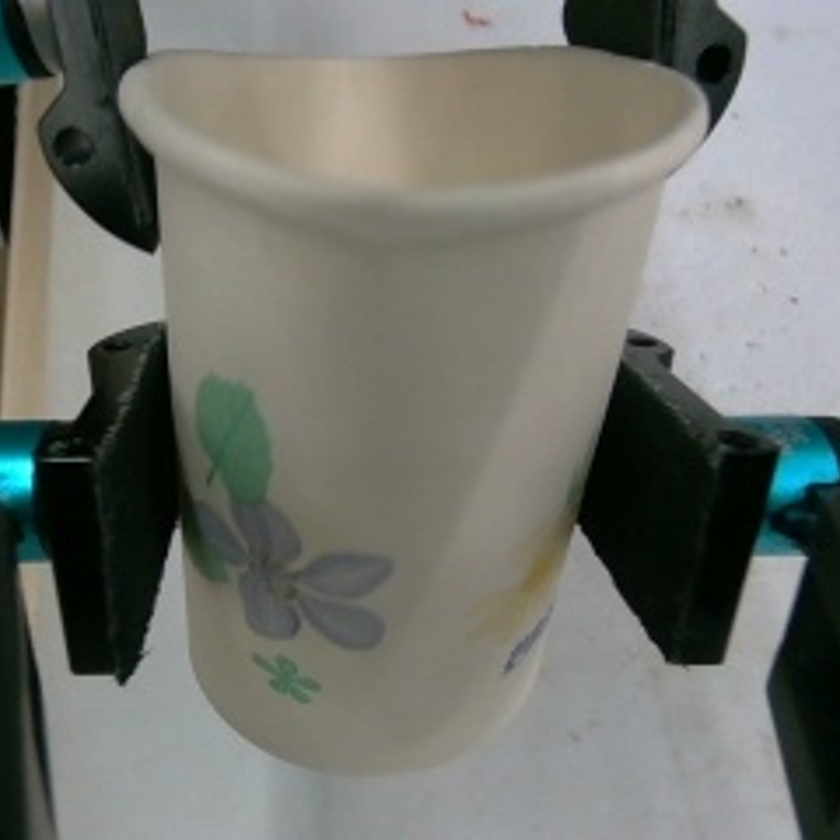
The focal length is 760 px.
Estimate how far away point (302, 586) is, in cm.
8.1
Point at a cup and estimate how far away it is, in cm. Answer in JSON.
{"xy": [407, 201], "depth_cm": 5.5}
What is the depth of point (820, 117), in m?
0.25
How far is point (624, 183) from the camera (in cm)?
6.0
